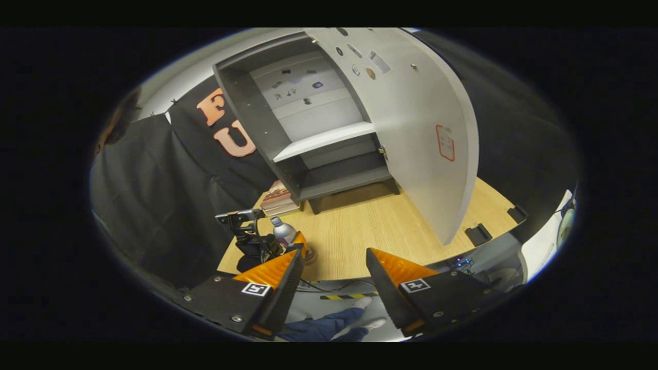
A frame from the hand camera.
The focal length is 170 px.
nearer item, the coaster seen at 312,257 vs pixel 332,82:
The coaster seen at 312,257.
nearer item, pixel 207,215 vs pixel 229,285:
Pixel 229,285.
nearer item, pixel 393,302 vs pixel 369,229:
Pixel 393,302.
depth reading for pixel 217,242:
0.974m.
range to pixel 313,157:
0.986m.
